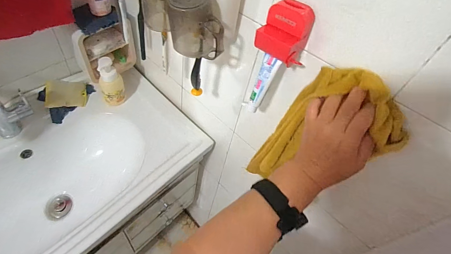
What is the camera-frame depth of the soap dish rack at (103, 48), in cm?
76.7
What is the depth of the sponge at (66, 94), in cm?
77.5
